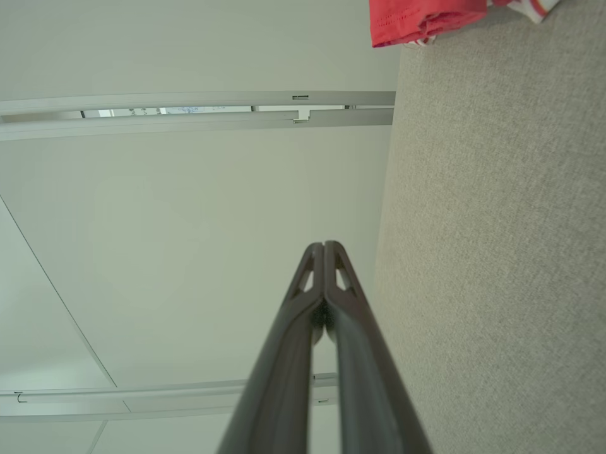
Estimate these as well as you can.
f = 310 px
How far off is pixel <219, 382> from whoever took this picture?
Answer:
125.0 cm from the camera.
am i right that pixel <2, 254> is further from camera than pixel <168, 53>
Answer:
yes
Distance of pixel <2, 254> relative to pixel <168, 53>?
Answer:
I'd say 78.2 cm.
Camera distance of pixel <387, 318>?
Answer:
Somewhere near 45.4 cm.
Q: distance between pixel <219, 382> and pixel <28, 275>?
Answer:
That's roughly 75.2 cm.
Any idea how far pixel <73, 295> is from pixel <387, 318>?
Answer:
I'd say 100.8 cm.
